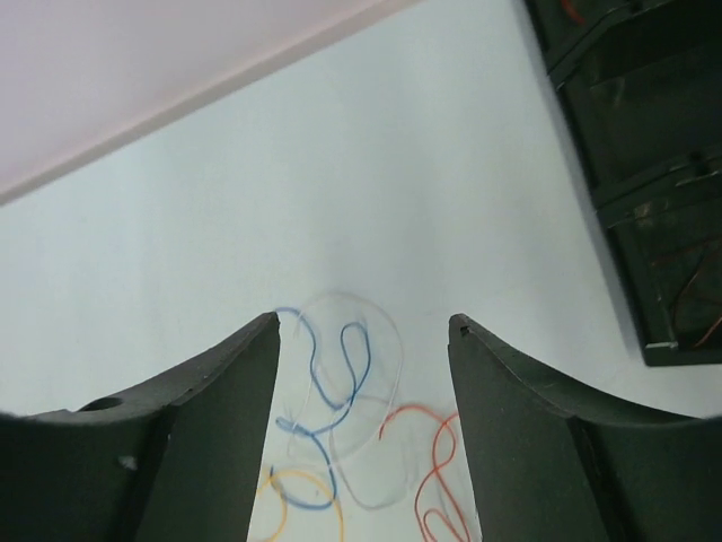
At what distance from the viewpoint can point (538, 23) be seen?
1.194 feet

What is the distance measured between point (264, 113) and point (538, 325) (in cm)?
37.3

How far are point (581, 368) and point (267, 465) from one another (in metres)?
0.31

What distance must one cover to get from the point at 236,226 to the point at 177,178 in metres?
0.12

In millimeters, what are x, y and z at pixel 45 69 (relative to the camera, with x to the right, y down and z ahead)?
(-349, -222, 475)

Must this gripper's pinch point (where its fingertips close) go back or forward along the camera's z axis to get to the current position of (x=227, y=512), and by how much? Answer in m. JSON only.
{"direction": "back", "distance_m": 0.053}

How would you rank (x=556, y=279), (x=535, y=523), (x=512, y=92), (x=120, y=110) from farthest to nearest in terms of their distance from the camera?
1. (x=120, y=110)
2. (x=512, y=92)
3. (x=556, y=279)
4. (x=535, y=523)

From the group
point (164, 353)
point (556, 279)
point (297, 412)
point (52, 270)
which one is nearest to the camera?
point (556, 279)

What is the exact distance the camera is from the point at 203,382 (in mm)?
88

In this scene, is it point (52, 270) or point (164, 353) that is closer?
point (164, 353)

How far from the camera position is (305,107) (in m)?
0.49

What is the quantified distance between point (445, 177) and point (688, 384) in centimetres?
25.7

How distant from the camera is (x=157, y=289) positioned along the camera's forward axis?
53.3 centimetres

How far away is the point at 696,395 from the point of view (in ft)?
1.06

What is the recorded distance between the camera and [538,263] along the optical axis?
0.38 m

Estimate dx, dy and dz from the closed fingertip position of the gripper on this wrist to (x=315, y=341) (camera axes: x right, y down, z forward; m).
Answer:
(-0.050, 0.051, 0.296)

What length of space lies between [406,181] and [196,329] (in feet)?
0.95

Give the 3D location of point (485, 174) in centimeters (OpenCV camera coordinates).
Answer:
(10.9, -9.1, 40.2)

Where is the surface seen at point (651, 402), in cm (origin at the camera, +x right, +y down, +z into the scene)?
(21.8, 9.8, 33.4)

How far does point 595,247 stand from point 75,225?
2.108ft

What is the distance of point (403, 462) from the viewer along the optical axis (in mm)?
398

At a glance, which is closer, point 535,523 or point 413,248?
point 535,523

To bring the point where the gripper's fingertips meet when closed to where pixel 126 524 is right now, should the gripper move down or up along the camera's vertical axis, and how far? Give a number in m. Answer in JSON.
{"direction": "down", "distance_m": 0.019}

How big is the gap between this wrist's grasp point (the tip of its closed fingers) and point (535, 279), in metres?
0.27

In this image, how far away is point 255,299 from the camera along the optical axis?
0.48 m

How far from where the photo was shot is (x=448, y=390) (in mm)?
391
